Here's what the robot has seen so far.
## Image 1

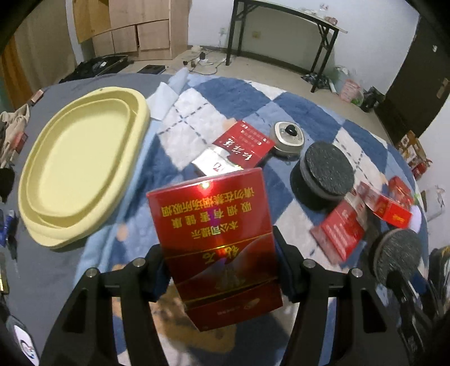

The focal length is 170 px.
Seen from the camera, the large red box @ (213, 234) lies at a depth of 82mm.
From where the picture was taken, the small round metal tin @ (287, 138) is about 196mm away.
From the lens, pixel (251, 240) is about 84mm away.
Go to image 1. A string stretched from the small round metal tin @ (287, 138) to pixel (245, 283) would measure 171mm.
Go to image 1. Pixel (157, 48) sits 1180mm from the camera.
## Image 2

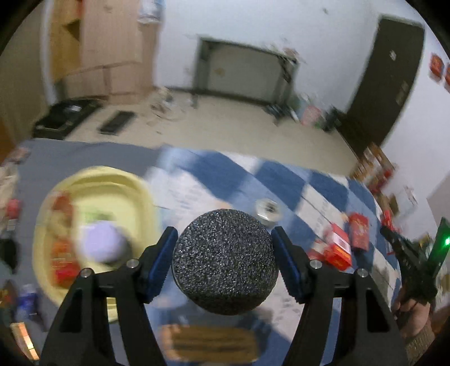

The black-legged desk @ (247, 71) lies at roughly 1542mm from the camera.
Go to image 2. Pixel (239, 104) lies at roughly 1735mm from the camera.
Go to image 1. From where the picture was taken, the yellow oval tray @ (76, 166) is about 192mm away.
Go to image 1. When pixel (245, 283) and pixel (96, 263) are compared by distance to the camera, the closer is pixel (245, 283).
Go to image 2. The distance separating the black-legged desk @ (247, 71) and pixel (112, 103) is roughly 1464mm.
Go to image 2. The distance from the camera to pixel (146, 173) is 336mm.
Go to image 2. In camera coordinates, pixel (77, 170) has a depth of 302mm.
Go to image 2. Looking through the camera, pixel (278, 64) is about 1446mm away.
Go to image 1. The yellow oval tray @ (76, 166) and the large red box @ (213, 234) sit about 250mm from each other.
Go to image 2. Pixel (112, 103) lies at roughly 1377mm from the camera.
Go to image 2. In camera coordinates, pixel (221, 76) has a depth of 1609mm.
